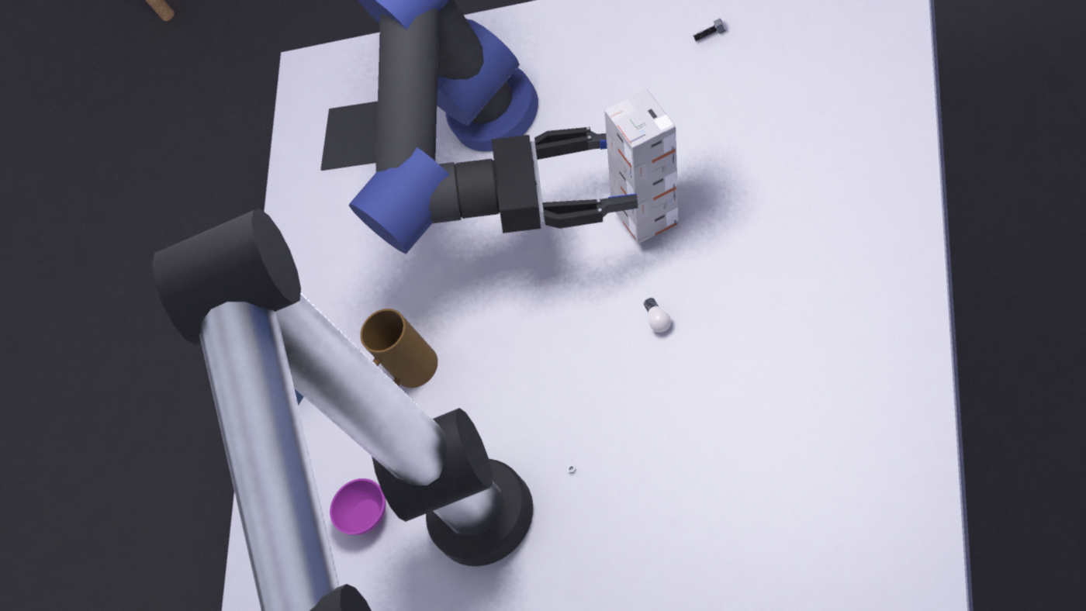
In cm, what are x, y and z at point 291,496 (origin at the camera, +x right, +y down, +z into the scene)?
(-25.3, 19.2, 225.1)

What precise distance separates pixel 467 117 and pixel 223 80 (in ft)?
4.409

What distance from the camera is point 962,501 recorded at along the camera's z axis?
2703mm

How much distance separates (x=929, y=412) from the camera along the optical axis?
109.07 inches

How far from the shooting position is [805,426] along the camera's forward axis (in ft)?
9.266

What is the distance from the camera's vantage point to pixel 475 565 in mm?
2895

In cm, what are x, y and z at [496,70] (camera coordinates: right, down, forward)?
(-6.4, -32.6, 311.8)

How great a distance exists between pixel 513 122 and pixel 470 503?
2.043ft

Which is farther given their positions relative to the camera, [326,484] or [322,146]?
[322,146]

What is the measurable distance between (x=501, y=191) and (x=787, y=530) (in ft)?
1.886

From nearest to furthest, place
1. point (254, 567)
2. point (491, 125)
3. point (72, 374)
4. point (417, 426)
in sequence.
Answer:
point (254, 567) → point (417, 426) → point (491, 125) → point (72, 374)

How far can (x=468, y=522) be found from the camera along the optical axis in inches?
112.13

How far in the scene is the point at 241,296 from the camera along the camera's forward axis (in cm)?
228.0

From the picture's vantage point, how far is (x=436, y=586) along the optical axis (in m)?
2.910

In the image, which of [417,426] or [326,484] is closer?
[417,426]

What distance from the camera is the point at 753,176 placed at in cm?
302.8

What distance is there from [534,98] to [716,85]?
0.266 metres
